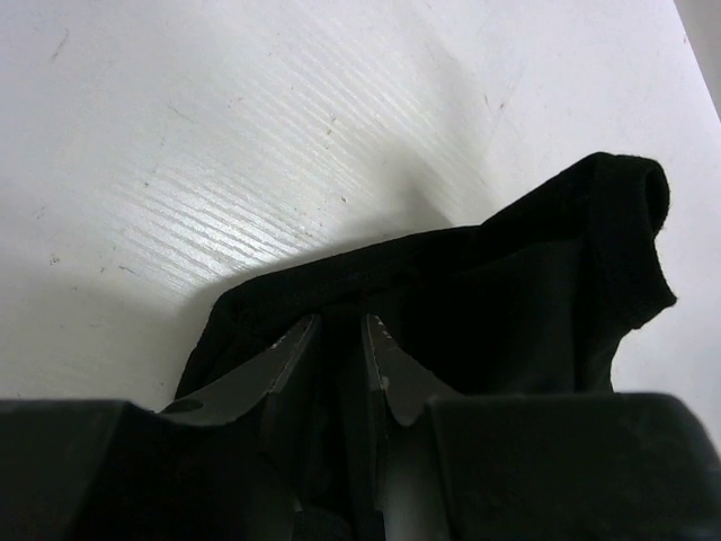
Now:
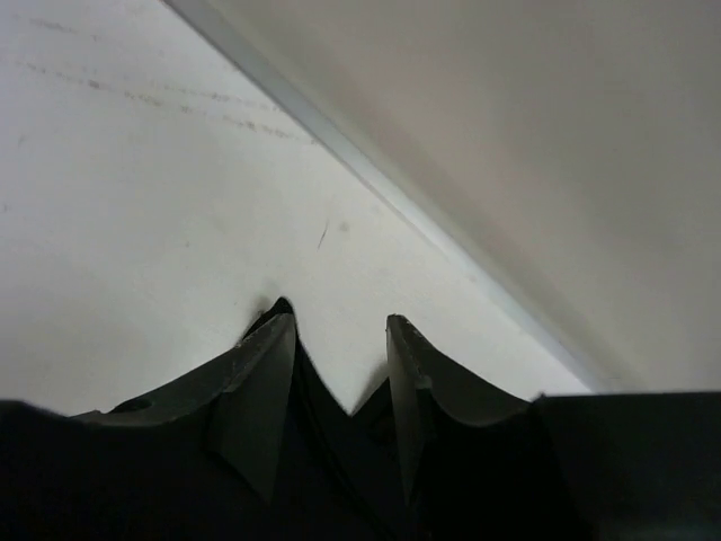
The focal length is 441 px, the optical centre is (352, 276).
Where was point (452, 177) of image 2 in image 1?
out of view
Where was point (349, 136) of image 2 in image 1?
out of view
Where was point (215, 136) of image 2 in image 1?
out of view
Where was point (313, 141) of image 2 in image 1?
out of view
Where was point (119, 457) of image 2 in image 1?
on the gripper
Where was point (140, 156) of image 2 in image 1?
out of view
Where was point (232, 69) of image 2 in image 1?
out of view
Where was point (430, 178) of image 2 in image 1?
out of view
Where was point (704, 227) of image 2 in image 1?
out of view
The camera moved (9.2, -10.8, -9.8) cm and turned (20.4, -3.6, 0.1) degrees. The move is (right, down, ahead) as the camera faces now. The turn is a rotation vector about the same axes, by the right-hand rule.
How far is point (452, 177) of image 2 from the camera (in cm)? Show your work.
Match in image 1: out of view, so can't triangulate
Depth: about 36.8 cm
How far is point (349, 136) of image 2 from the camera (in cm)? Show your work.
Match in image 1: out of view, so can't triangulate
Depth: about 37.2 cm
